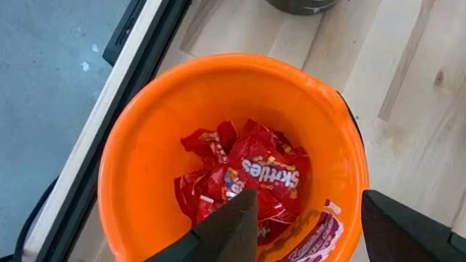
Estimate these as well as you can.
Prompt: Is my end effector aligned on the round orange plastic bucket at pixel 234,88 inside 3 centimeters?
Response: Nope

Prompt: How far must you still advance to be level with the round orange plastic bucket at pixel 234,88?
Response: About 13.8 centimeters

